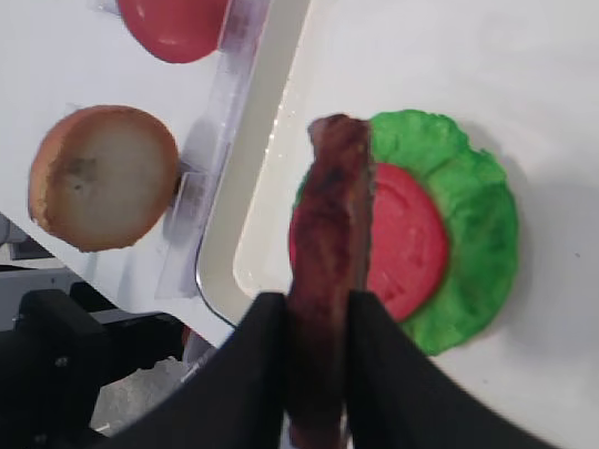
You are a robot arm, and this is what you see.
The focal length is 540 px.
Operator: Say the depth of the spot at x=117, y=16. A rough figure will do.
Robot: It's 426 mm away.
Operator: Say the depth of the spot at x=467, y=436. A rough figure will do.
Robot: It's 65 mm away.
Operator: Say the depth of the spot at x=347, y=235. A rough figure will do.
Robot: It's 110 mm away.
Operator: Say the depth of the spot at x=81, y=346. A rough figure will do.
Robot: It's 448 mm away.
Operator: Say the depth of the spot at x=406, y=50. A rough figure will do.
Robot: It's 287 mm away.
